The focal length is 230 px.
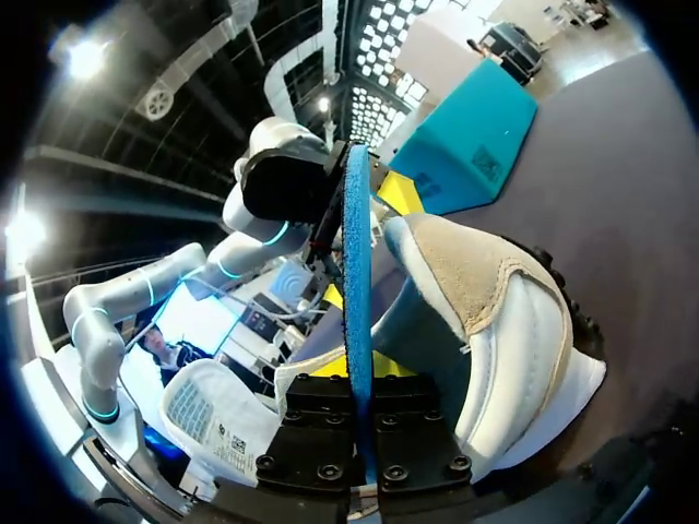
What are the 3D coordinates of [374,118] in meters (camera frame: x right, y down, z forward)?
(0.278, -4.588, 5.950)

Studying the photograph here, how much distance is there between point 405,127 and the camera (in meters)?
5.65

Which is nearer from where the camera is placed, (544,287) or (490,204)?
(544,287)

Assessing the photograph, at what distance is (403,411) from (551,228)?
189 millimetres

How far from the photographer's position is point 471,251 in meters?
0.07

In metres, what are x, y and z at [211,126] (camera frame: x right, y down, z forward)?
(-3.354, -3.117, 3.460)

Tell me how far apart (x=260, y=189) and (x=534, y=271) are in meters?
0.20

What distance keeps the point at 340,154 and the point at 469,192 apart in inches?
7.93

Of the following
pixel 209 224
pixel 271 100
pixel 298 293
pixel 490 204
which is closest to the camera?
pixel 490 204

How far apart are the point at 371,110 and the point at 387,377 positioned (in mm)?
7465

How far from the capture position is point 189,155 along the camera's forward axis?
3502mm

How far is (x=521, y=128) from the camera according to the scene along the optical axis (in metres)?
0.26

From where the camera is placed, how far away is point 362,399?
0.248 ft

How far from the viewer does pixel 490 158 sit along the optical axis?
25.7 cm

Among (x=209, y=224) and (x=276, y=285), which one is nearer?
(x=276, y=285)

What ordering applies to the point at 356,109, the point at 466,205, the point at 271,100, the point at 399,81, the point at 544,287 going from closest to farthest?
the point at 544,287, the point at 466,205, the point at 271,100, the point at 399,81, the point at 356,109

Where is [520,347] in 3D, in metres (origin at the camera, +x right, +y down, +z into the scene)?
(0.048, 0.024, 0.056)

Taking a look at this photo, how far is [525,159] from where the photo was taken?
0.792 feet

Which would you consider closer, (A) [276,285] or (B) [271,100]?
(A) [276,285]

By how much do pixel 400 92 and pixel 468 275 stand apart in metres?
6.96

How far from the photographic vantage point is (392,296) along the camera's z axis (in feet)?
1.27

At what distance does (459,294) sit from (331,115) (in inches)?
315.98

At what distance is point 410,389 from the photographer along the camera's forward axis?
0.08 meters
